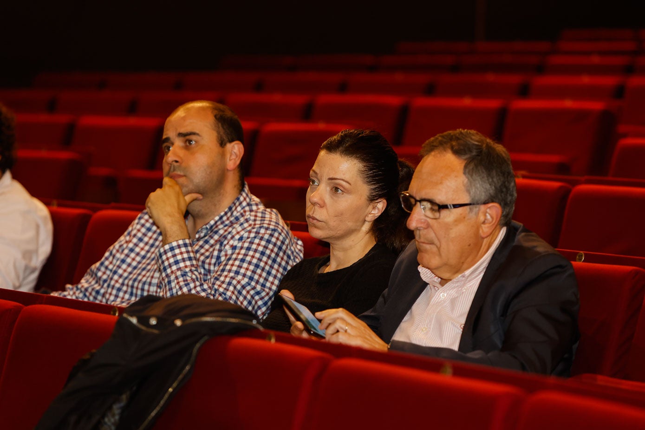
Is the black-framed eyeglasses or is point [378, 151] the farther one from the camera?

Point [378, 151].

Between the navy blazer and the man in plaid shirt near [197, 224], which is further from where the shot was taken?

The man in plaid shirt.

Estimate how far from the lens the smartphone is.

~2.02 metres.

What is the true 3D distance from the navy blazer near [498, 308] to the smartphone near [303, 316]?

~0.33 metres.

